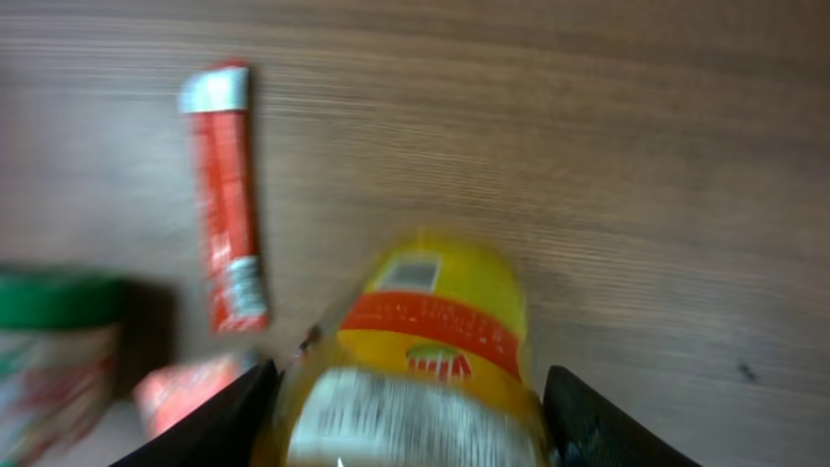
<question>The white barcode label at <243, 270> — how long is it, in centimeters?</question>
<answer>3.3 cm</answer>
